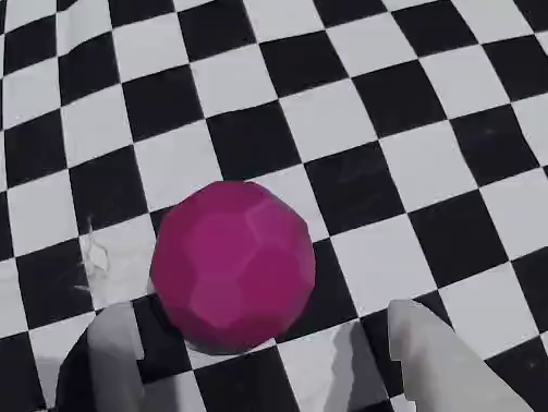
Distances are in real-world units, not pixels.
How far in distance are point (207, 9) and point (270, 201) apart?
80 mm

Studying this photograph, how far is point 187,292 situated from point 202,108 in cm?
6.2

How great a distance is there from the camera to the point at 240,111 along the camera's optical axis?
0.154 m

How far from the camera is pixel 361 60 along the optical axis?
0.159m

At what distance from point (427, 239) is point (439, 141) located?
0.088 ft

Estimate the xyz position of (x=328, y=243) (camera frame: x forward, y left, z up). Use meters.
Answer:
(0.140, -0.013, -0.009)

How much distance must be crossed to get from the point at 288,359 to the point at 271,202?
0.124 feet

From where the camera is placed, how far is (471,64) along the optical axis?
157mm

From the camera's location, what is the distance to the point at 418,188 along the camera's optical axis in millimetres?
144

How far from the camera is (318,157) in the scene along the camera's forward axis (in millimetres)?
148

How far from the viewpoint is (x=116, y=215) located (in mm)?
145

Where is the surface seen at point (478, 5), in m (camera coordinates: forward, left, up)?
(0.166, -0.061, 0.062)

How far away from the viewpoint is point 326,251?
13.9cm

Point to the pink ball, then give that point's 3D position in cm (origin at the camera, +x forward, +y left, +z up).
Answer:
(232, 267), at (10.7, 0.7, -1.1)

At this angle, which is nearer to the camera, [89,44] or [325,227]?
[325,227]

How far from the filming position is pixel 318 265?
13.8 centimetres
